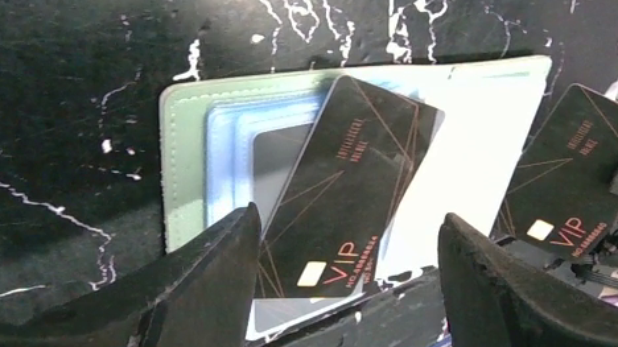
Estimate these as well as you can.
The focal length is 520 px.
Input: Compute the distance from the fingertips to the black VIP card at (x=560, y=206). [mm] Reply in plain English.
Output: Right now, the black VIP card at (x=560, y=206) is 134 millimeters from the gripper tips.
